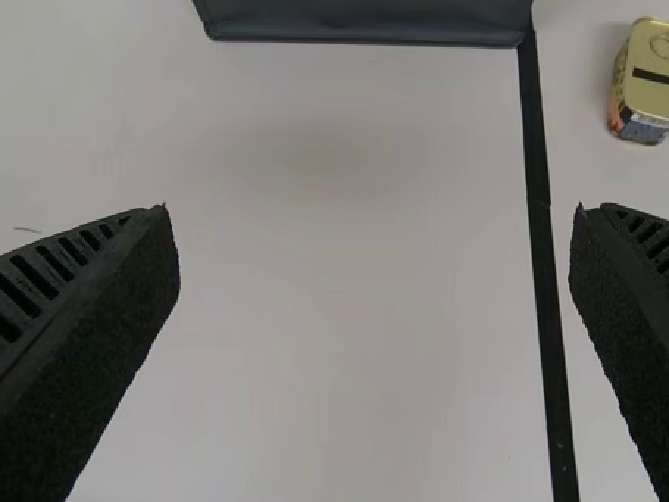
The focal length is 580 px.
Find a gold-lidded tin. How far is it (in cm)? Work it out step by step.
Pixel: (652, 89)
Endpoints: (645, 143), (661, 21)
Size in pixels = sqrt((661 - 645)^2 + (143 - 21)^2) = 123 px
Real size: about 10.8 cm
Depth = focal length * real size / size in pixels = 580 * 10.8 / 123 = 50.9 cm
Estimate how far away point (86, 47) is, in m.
0.530
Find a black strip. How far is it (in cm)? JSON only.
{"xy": [566, 501], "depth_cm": 38.4}
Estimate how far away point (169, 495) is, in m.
0.381
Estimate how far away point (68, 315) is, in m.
0.080
